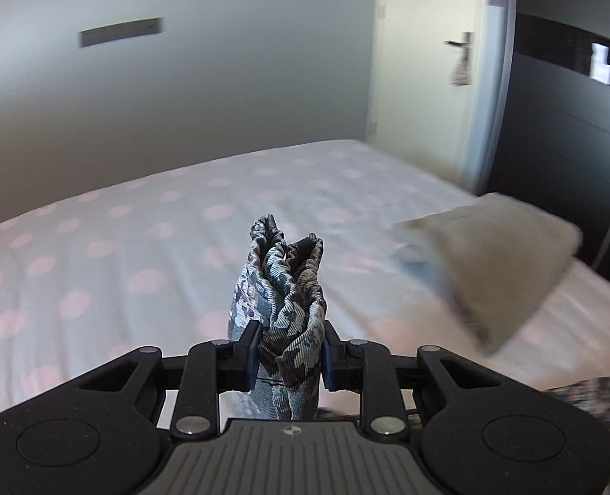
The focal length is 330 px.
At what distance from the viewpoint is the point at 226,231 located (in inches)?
26.77

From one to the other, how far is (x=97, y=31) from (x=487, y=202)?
1.68 m

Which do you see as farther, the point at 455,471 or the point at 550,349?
the point at 550,349

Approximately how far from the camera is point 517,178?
5.018 ft

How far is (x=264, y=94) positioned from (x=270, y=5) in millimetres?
528

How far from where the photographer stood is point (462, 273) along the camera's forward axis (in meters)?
0.49

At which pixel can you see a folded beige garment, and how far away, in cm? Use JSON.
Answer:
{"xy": [494, 263], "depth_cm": 51.1}

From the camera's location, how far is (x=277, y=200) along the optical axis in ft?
2.65

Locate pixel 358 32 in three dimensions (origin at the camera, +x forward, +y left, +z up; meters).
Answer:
(1.783, -0.362, 1.394)

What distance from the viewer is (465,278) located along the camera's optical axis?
1.577 feet

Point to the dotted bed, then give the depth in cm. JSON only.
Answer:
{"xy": [89, 242], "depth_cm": 61.9}

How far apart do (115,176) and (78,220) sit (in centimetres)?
88.6

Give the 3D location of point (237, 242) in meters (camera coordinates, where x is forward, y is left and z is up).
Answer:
(0.648, 0.135, 0.011)

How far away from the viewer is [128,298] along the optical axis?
19.40 inches

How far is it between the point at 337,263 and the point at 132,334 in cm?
37.7

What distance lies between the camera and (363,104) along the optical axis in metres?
2.11

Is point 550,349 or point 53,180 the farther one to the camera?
point 53,180

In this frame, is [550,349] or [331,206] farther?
[331,206]

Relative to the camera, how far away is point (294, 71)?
1712 mm
